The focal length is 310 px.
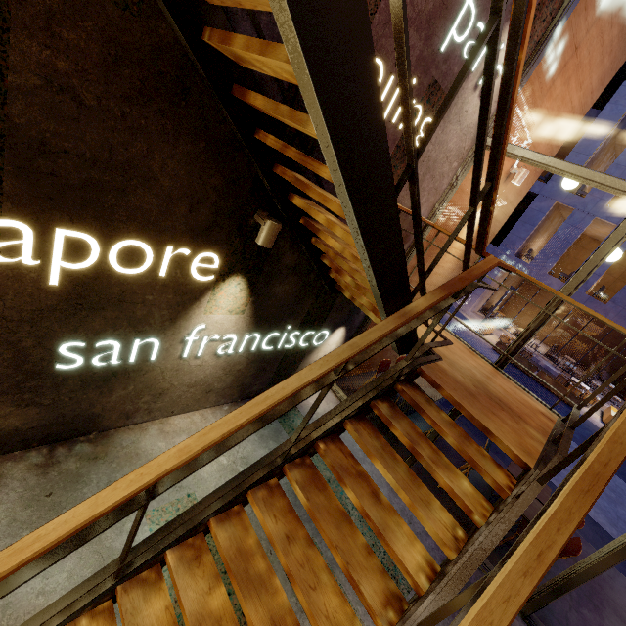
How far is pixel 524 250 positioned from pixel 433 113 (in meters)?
20.0

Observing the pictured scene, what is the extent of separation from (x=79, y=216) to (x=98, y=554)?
2.70 metres

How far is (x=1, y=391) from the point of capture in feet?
8.20

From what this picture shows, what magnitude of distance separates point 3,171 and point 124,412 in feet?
8.34

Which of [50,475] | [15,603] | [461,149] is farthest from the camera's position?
[461,149]

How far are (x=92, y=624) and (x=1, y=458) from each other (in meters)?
1.89

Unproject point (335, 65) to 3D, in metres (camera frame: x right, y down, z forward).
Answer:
(0.08, -0.85, 1.07)

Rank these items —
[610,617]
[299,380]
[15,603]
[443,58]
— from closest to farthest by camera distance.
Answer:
[299,380] → [15,603] → [443,58] → [610,617]

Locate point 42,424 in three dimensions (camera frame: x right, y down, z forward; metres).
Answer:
(-2.51, 1.04, 2.91)

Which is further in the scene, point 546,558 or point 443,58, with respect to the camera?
point 443,58

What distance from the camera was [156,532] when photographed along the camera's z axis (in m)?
1.92

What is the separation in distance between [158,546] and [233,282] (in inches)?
86.3

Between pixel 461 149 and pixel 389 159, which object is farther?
pixel 461 149

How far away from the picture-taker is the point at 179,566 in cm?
198

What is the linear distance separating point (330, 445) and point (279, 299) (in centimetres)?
188

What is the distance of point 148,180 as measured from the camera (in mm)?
2205

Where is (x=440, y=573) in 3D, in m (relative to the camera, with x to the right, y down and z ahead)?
(0.80, 1.62, 1.95)

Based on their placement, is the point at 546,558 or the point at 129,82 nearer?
the point at 546,558

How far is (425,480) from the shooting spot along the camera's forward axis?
5.08m

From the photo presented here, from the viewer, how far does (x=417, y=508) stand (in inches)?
85.3

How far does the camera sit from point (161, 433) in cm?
371

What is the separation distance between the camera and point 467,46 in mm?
3137

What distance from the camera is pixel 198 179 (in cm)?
240
